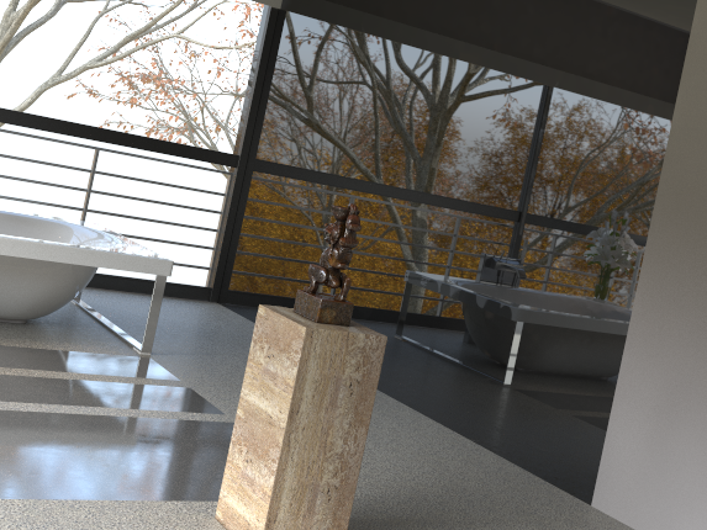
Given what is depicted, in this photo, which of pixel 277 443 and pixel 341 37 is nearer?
pixel 277 443

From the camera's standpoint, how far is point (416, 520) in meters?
3.96

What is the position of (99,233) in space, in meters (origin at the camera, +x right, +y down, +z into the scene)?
(-1.47, -0.19, 6.40)

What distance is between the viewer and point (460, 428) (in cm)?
543

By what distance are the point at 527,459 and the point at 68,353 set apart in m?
2.27

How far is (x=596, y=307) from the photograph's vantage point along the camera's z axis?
4.73m

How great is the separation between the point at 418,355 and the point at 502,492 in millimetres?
1359

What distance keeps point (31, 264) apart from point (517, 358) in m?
2.48

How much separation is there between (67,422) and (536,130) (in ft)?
8.23

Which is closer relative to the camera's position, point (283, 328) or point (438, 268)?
point (283, 328)

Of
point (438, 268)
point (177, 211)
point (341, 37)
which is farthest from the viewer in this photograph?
point (177, 211)

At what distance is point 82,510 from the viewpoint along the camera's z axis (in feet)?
11.2

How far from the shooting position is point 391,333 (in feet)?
19.9

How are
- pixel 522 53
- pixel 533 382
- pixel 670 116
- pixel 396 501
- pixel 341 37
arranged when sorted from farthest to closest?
pixel 341 37, pixel 522 53, pixel 533 382, pixel 670 116, pixel 396 501

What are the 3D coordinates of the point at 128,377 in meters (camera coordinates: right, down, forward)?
(-1.05, 0.52, 5.21)

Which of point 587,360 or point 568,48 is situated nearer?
point 587,360

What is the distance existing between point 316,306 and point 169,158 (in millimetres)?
6413

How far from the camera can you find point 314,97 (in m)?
7.18

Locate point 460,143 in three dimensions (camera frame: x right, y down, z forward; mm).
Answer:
(566, -640, 5722)

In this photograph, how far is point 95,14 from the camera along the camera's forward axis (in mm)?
8967

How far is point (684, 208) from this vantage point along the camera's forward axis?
172 inches

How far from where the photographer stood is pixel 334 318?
3.40m

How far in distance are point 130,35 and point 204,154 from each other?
12.9 metres
